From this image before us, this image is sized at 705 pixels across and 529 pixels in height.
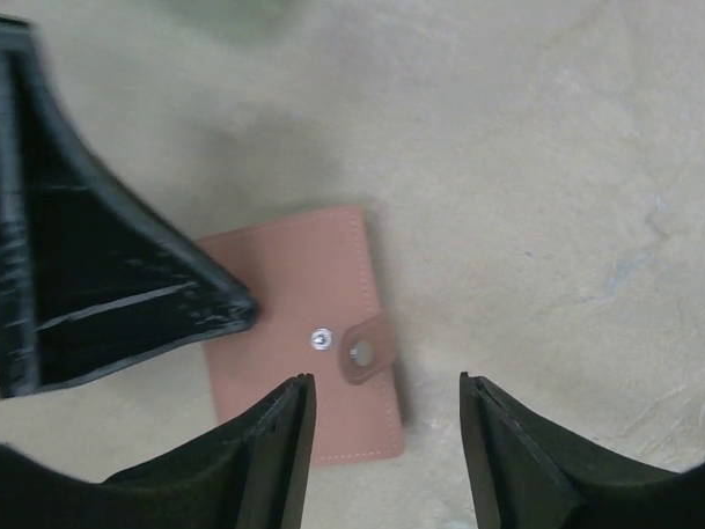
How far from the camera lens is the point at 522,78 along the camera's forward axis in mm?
194

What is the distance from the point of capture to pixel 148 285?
17.6cm

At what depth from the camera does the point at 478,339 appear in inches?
8.08

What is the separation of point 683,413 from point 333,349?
14.3 cm

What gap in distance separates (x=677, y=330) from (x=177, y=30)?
24.9 centimetres

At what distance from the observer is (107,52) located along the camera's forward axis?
0.248 m

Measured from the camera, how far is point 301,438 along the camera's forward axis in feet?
0.392

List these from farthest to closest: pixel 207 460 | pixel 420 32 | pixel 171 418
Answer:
1. pixel 171 418
2. pixel 420 32
3. pixel 207 460

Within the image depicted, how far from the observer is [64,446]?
0.271 m

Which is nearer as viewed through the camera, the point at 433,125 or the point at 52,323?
the point at 52,323

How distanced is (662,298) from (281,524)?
0.536 feet

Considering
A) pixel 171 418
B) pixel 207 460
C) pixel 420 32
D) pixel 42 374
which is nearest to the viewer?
pixel 207 460

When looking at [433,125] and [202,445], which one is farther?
[433,125]

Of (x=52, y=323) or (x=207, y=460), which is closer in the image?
(x=207, y=460)

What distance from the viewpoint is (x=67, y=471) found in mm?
271

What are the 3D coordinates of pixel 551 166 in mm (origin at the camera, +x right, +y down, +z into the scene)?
(79, -39, 193)

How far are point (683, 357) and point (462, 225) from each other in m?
0.100

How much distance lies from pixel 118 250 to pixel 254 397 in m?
0.098

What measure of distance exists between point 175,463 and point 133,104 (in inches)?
8.32

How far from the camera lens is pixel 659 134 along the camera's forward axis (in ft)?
0.594

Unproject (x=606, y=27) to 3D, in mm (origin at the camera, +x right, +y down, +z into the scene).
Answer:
(97, -91, 185)

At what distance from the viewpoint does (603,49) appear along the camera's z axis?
7.29 inches

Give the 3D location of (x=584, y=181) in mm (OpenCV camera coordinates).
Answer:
(91, -33, 190)
